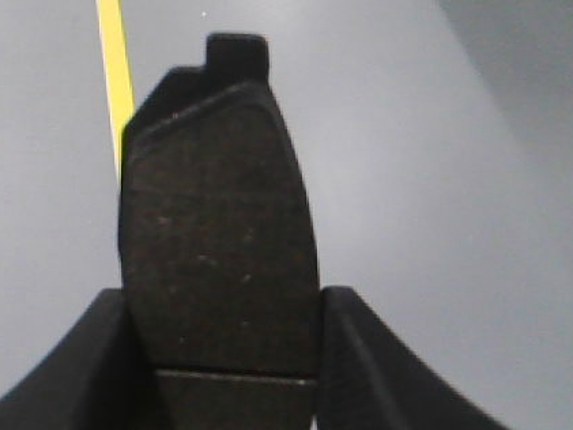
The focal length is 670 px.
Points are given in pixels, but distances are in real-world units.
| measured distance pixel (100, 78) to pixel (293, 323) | 1.5 m |
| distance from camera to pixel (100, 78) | 1.5 m |
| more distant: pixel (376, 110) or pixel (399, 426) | Pixel (376, 110) |
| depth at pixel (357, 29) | 1.9 m |
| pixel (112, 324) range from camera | 0.1 m |
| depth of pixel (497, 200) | 1.6 m |
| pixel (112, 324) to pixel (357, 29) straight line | 1.9 m |
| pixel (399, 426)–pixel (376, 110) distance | 1.7 m |
